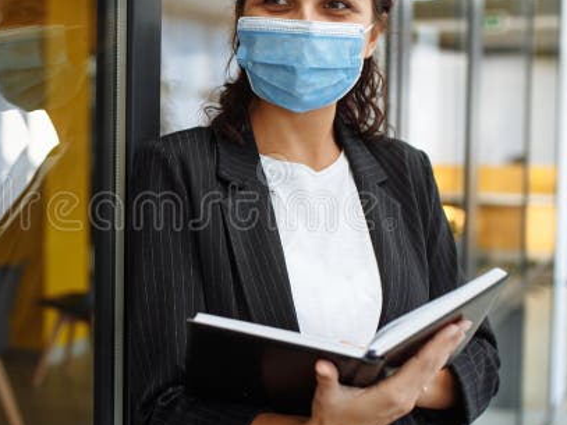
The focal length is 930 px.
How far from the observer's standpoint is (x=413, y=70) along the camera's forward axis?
273 centimetres

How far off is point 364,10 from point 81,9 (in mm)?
412

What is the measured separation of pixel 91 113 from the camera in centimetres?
135

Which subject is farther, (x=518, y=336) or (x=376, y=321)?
(x=518, y=336)

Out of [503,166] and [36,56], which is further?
[503,166]

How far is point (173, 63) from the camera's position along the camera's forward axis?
5.38 feet

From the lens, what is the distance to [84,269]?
1.84 m

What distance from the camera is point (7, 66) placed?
1.29m

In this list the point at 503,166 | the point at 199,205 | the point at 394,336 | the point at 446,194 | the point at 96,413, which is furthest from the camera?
the point at 503,166

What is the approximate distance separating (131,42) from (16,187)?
0.28m

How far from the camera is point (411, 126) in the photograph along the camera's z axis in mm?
2674

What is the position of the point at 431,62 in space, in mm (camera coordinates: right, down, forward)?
(464, -477, 2998)

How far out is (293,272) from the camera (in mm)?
1252

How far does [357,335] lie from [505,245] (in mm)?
3206

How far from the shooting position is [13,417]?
1856 millimetres

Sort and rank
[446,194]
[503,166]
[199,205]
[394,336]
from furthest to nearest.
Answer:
[503,166] → [446,194] → [199,205] → [394,336]

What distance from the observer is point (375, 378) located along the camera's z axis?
1045 millimetres

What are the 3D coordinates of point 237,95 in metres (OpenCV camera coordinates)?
(-0.07, -0.17, 1.36)

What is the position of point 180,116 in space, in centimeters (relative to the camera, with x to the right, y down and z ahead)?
(-18, -17, 160)

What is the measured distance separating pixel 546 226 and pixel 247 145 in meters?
4.65

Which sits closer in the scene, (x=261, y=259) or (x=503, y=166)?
(x=261, y=259)

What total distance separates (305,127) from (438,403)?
0.43 metres

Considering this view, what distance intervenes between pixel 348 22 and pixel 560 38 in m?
5.01
